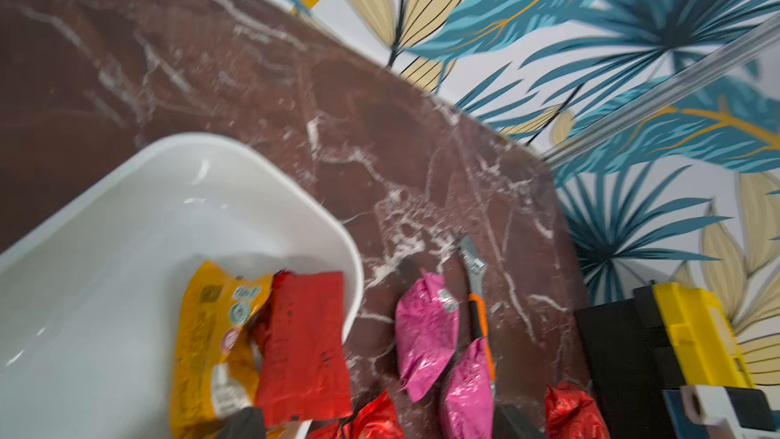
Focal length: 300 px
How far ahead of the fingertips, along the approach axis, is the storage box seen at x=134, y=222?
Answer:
About 12.8 cm, forward only.
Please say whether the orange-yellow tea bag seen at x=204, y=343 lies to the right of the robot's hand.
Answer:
No
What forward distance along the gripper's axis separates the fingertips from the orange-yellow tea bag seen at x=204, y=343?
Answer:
8.0 cm or so.
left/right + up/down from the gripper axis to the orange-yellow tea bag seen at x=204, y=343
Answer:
Go 10.8 cm left and 4.6 cm down.
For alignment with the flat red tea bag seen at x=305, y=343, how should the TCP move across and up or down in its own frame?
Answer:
Move 4.6 cm left and 5.0 cm down.
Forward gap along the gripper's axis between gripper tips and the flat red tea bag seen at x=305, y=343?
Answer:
8.4 cm from the fingertips.
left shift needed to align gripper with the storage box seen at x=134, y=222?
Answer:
Yes
